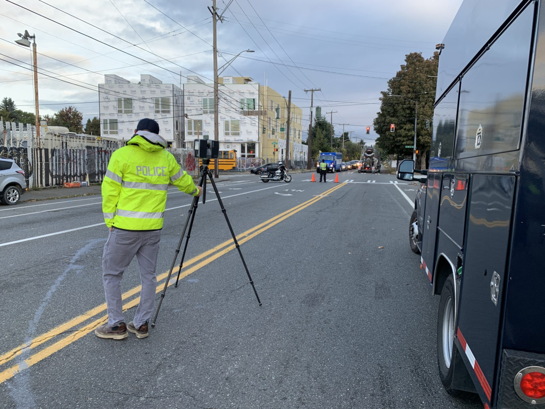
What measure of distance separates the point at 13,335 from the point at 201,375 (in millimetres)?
1939

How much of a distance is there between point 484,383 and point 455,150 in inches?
76.4

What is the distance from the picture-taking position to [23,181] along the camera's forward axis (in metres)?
14.5

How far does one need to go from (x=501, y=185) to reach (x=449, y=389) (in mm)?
1650

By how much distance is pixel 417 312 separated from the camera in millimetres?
4570

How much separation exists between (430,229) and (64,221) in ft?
29.7

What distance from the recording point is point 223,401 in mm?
2863

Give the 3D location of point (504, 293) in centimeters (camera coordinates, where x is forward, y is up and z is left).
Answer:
(189, -41, -107)

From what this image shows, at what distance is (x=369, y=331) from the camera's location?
13.3ft

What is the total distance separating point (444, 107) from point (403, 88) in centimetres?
5149

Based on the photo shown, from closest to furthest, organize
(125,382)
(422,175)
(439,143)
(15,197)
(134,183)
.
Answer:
(125,382), (134,183), (439,143), (422,175), (15,197)

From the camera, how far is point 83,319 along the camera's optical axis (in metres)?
4.14

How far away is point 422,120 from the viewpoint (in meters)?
49.4

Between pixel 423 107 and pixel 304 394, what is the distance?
53.5 metres

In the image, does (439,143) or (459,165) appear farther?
(439,143)

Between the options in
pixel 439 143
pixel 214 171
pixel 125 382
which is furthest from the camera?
pixel 214 171

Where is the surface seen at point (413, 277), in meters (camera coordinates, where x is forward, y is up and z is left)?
(5.87, -1.05, -2.03)

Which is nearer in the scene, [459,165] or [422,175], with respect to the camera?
[459,165]

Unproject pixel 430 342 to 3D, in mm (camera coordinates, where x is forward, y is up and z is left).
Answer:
(3852, -1298, -1494)

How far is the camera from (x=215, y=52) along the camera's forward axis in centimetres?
3036

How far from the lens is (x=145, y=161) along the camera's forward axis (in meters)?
3.72

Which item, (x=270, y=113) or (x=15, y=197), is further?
(x=270, y=113)

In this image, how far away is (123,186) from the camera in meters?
3.66
